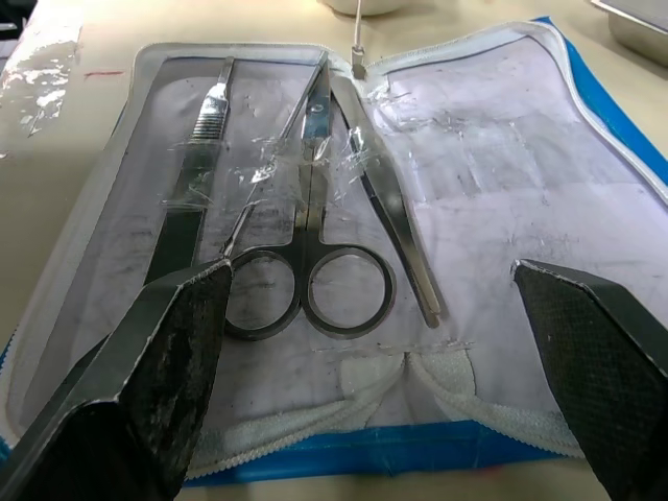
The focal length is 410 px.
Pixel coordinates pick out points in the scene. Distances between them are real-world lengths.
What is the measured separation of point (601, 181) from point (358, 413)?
0.098 metres

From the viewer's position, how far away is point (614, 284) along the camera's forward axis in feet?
0.241

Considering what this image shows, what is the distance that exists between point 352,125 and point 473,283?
0.068 m

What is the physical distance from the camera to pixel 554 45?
6.36 inches

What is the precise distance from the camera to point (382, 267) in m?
0.105

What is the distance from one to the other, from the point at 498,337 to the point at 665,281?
0.044m

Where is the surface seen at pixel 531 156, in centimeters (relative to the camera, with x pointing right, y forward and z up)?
(6.3, 12.7, 2.8)

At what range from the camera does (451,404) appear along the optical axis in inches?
3.25

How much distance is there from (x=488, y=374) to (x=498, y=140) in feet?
0.258

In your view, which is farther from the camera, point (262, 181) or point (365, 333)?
point (262, 181)

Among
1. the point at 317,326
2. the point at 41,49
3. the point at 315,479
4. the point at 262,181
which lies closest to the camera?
the point at 315,479

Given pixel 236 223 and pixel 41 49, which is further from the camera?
pixel 41 49

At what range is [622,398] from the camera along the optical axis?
0.208 ft

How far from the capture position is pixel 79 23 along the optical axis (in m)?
0.213

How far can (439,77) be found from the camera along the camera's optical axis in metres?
0.157

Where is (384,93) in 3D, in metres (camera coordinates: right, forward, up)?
(0.020, 0.154, 0.058)

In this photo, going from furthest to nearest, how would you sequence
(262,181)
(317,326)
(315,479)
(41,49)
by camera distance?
(41,49)
(262,181)
(317,326)
(315,479)

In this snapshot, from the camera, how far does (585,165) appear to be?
123mm

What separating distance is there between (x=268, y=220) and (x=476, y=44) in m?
0.118

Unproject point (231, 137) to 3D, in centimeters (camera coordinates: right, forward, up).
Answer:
(-3.4, 13.8, 3.7)

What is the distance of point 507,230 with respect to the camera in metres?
0.110

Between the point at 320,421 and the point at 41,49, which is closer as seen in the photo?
the point at 320,421
